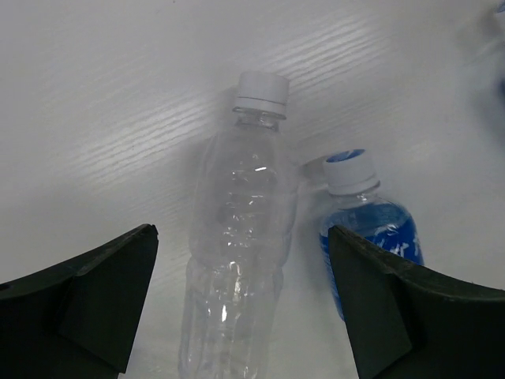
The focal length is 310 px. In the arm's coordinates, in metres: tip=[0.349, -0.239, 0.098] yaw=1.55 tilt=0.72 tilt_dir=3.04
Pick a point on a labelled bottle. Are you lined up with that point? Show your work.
Labelled bottle: pixel (245, 211)
Spot straight below the gripper: (240, 199)
Offset right in the image: about 0.003 m
Offset up in the image: about -0.009 m
Image right, in the arm's axes = (cos(yaw), sin(yaw)) = (cos(1.55), sin(1.55)) = (0.021, 1.000)
Image up, in the arm's axes = (-sin(yaw), cos(yaw)) = (-1.000, 0.021)
Move = offset right * image right + offset up * image up = 0.003 * (0.021, 1.000) + (-0.009) * (-1.000, 0.021) = (0.009, 0.003) m
Goal = tip + move = (0.349, -0.239) + (0.009, 0.003) = (0.358, -0.236) m
Length of the move = sqrt(0.009^2 + 0.003^2) = 0.009 m
Lined up (within 0.02 m)? 0.009 < 0.02, so yes
